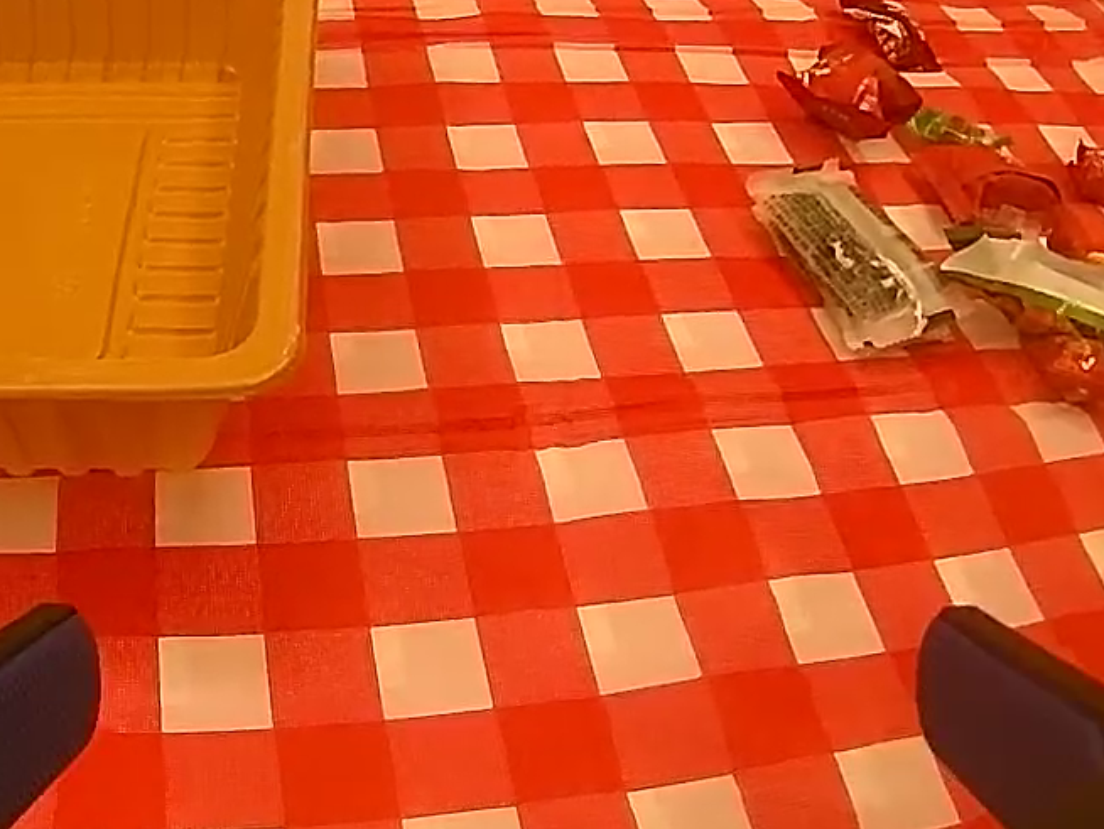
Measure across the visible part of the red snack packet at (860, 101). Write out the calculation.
Physical size ≈ 4.3 cm
Edge pixels: (817, 53), (886, 130)
Apparent size = √((886 − 817)² + (130 − 53)²) = 103 px
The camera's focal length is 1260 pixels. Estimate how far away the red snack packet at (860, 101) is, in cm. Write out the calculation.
Depth = focal length × physical size / apparent size = 1260 × 4.3 / 103 = 52.6 cm
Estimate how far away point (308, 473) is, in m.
0.355
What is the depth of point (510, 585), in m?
0.335
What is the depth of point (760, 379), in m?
0.403
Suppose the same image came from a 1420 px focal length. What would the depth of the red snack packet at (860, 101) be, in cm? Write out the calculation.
Depth = focal length × physical size / apparent size = 1420 × 4.3 / 103 = 59.3 cm
